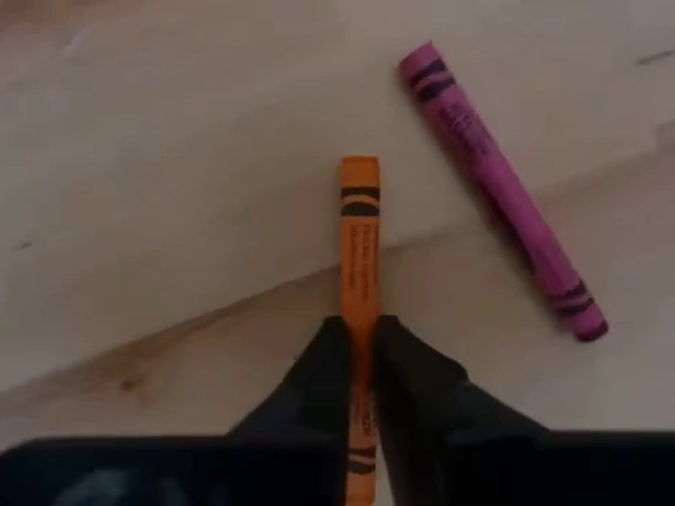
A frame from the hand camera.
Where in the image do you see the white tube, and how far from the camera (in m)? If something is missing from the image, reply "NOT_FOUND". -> NOT_FOUND
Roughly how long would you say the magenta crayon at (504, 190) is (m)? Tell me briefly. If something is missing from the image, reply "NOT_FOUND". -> The longest measurement of the magenta crayon at (504, 190) is around 0.076 meters.
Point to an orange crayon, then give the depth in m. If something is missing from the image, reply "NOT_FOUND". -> (359, 241), 0.095 meters
